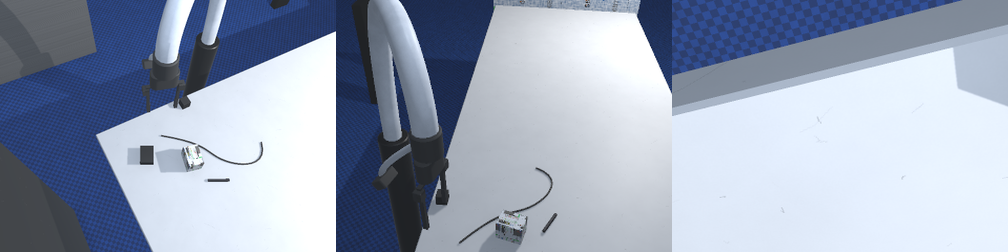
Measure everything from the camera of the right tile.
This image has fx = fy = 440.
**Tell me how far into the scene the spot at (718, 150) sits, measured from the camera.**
155 millimeters

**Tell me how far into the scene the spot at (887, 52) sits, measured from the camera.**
140 millimeters

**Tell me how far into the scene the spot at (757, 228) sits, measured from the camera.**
179 millimeters

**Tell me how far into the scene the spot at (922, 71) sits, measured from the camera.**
141 millimeters

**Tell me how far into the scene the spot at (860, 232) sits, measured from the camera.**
183 millimeters

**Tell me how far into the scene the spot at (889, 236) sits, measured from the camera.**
186 millimeters

